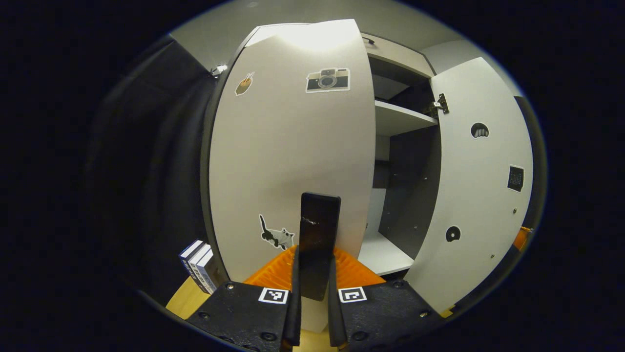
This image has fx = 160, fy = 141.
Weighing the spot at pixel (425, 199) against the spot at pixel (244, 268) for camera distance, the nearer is the spot at pixel (244, 268).
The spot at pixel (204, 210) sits 9.0 inches from the camera.
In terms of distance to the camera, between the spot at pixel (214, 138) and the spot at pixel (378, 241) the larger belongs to the spot at pixel (378, 241).
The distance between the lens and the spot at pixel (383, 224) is 22.2 inches.
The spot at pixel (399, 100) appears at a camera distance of 16.8 inches.
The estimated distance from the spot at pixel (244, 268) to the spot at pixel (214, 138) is 11.1 inches.
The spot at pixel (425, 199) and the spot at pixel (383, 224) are 10.5 inches apart.
